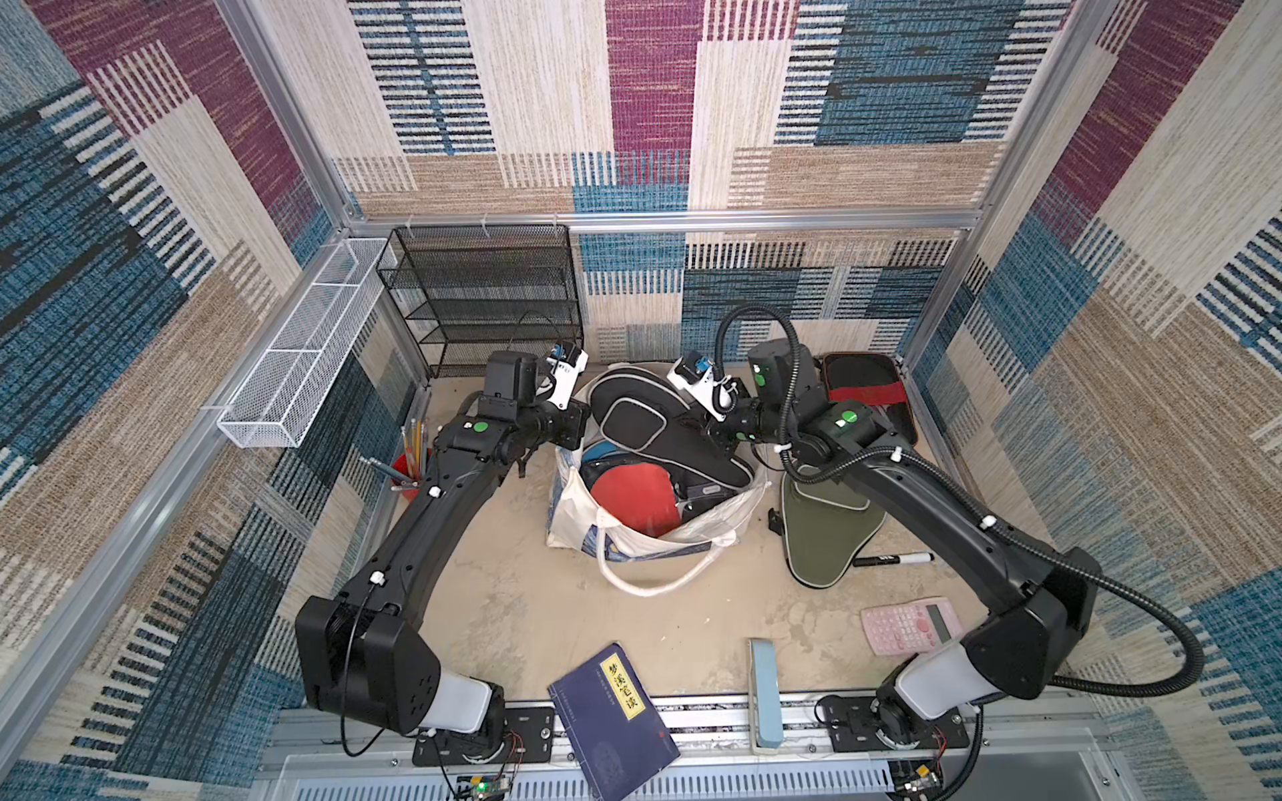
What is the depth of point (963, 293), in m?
1.051
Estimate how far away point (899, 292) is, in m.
1.123
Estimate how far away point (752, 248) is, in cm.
103.8
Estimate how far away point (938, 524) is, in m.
0.467
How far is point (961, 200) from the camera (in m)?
0.957
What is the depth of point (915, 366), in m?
1.248
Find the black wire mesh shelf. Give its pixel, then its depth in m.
(503, 292), 1.117 m
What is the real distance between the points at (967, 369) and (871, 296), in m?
0.251
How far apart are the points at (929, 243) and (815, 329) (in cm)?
28.6
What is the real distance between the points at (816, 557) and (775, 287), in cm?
57.3
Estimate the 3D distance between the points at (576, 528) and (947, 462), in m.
0.833
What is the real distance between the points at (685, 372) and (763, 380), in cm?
9.6
